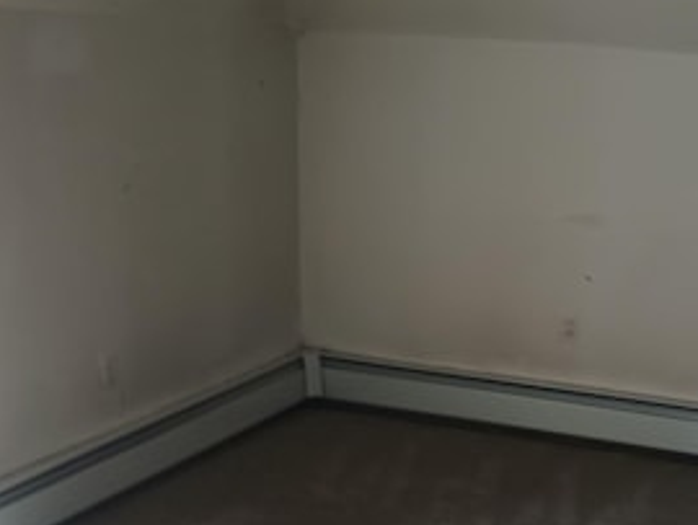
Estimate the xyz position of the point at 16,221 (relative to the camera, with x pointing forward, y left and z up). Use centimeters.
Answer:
(361, 87, 11)

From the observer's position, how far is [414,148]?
4.63 meters

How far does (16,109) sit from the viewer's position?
3.58 m

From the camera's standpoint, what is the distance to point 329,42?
4711 millimetres

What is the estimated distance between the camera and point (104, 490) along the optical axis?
3901mm

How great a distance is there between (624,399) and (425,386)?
2.49 ft

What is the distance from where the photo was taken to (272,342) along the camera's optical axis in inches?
189

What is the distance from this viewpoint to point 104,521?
3.79 m

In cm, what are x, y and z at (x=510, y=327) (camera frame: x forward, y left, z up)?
(456, -57, -23)

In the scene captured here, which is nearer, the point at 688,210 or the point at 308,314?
the point at 688,210

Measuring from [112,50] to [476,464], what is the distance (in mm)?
1695

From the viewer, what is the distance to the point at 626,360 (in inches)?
171

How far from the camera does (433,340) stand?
472 cm

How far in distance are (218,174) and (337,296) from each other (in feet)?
2.47

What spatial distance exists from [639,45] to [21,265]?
2005 millimetres

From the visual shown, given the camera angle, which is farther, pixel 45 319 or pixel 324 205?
pixel 324 205

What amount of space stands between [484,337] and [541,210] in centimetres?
52

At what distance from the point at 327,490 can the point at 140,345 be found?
28.9 inches

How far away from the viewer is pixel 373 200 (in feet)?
15.6

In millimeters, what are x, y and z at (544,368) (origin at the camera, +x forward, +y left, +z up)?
(4508, -687, -374)

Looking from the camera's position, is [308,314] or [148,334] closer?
[148,334]
